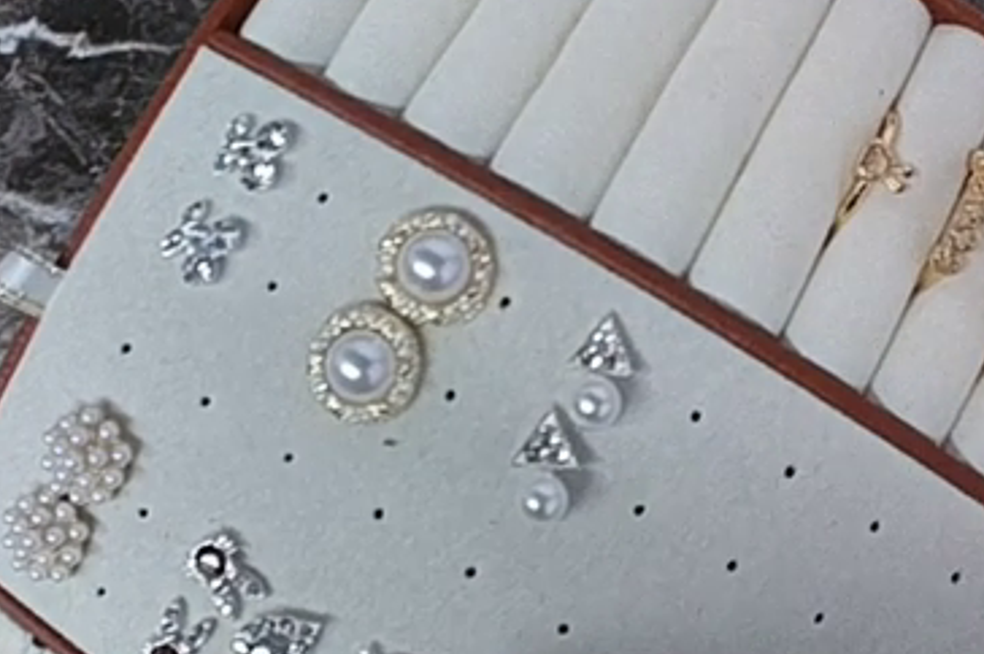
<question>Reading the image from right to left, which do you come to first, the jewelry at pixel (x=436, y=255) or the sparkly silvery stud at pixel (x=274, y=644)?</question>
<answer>the jewelry</answer>
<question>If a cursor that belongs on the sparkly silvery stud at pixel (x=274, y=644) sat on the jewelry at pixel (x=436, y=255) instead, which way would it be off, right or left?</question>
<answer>right</answer>
